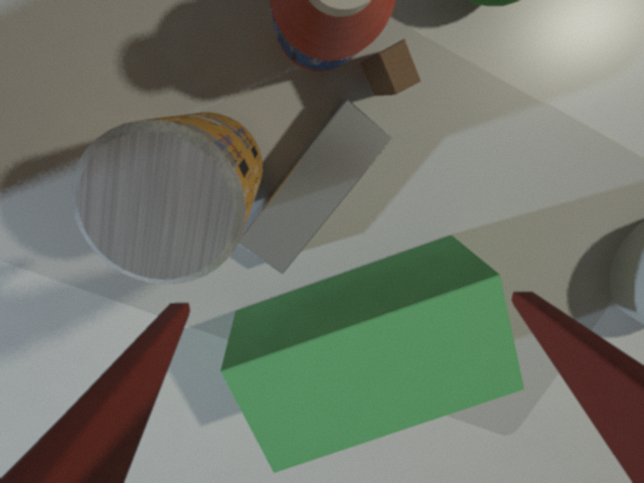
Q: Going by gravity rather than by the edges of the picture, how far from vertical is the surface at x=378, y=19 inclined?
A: 29°
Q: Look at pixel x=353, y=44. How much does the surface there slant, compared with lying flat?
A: 60°
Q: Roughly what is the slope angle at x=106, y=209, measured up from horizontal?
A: 0°
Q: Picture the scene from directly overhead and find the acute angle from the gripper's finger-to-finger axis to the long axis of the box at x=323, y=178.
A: 50°
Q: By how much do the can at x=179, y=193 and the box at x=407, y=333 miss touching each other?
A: 0.072 metres
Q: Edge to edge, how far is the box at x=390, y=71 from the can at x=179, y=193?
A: 0.081 metres
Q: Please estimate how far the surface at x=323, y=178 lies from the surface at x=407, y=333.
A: 0.104 metres
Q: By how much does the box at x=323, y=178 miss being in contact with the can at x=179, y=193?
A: 0.008 metres
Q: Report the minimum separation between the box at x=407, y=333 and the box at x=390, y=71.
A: 0.110 metres
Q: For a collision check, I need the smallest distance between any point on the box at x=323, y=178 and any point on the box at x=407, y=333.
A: 0.027 metres
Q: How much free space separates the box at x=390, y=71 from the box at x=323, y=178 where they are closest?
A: 0.015 metres
